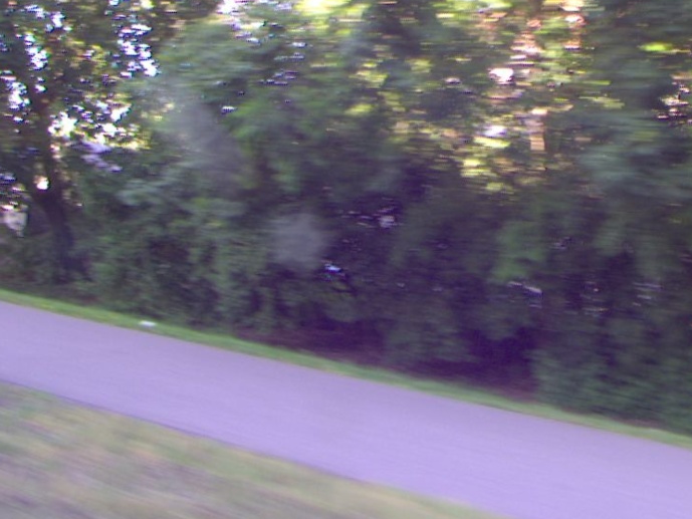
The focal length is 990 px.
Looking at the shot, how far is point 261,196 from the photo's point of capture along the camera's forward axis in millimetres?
12281

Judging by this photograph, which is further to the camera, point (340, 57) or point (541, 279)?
point (541, 279)

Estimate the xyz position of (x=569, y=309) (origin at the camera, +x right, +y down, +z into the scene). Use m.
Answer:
(2.89, 0.63, 12.55)

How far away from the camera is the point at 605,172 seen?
28.2ft

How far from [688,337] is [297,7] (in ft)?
20.2

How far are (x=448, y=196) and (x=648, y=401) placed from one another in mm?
3507

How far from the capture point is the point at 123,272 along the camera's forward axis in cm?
1639

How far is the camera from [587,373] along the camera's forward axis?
12256 millimetres

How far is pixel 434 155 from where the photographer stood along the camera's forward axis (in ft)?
46.9

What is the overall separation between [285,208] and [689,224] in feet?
21.5

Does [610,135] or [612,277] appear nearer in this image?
[610,135]

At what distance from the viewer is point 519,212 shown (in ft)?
40.4

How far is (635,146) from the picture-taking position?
8611 mm

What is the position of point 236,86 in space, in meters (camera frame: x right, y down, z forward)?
(-1.16, -1.79, 10.79)

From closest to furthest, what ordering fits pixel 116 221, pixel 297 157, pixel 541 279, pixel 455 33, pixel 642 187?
pixel 642 187, pixel 455 33, pixel 297 157, pixel 541 279, pixel 116 221

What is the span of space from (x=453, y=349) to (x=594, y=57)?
186 inches

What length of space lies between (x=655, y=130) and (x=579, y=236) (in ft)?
11.4

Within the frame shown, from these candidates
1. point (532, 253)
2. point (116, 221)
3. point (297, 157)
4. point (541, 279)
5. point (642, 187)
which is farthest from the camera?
point (116, 221)

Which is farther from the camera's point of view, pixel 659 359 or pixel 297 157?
pixel 659 359

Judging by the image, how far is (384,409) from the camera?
26.7 feet

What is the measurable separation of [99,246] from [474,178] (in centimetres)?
698

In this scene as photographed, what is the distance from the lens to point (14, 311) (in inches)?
450

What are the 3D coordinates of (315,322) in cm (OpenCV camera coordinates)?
(-52, 111, 1811)
